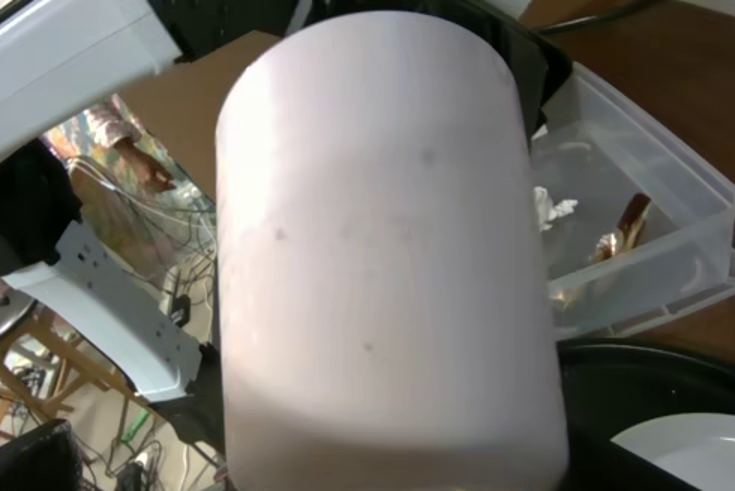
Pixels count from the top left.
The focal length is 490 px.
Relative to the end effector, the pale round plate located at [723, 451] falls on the right.
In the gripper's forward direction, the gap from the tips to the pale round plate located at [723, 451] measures 195 mm.
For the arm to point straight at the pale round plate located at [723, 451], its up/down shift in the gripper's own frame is 195 mm down.
